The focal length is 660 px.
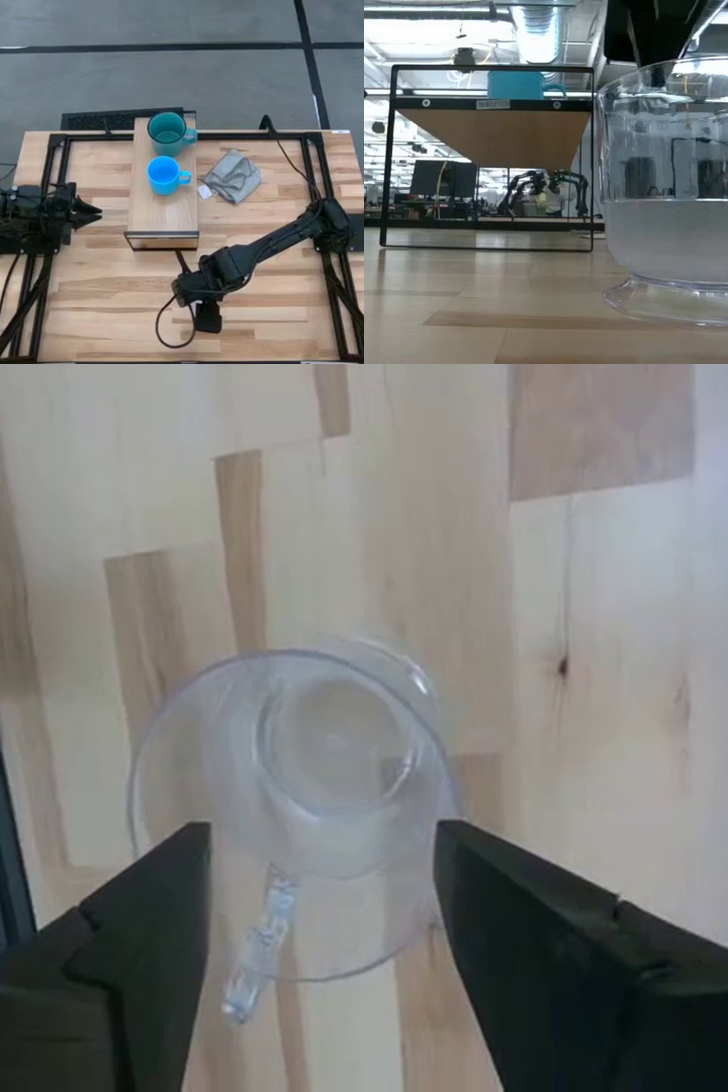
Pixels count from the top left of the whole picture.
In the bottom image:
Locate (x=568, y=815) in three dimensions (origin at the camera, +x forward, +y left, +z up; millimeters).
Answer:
(214, -62, -27)

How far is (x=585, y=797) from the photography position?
0.212m

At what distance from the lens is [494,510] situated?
0.649 ft

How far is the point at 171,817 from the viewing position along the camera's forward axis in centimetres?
22.0

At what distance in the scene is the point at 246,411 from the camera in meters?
0.198

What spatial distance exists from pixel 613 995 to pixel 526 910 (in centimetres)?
1.6

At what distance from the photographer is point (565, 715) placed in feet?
0.682

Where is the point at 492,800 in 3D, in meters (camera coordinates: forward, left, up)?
(0.215, -0.039, -0.023)

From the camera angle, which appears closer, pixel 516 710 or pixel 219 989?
pixel 516 710

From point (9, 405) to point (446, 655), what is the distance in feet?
0.548

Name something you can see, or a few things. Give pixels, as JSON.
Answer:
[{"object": "clear glass cup", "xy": [291, 800]}]

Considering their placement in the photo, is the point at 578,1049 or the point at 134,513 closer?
the point at 578,1049

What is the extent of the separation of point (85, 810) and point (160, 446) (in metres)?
0.130

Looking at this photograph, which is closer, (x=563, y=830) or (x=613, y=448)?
(x=613, y=448)

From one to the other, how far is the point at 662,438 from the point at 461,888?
15.2cm

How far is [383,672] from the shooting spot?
8.25 inches

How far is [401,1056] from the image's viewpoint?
23.8cm

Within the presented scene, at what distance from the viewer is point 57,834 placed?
9.19 inches
